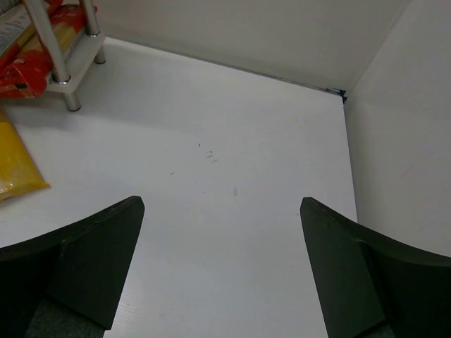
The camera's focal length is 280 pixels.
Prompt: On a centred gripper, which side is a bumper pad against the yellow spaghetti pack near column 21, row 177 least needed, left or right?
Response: Right

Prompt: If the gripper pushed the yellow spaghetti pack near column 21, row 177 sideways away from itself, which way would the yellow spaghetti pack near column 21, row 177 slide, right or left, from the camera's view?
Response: Left

